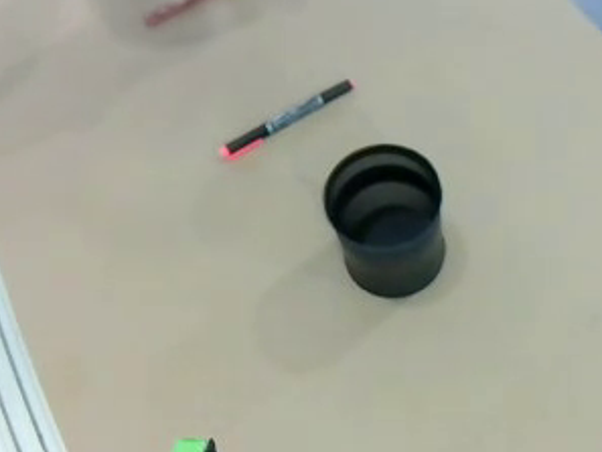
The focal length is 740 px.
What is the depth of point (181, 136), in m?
0.655
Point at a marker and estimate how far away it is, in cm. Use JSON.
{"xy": [246, 142], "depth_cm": 64.0}
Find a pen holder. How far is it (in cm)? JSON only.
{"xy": [386, 189], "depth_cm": 55.7}
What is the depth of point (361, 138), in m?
0.640
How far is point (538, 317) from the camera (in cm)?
56.5
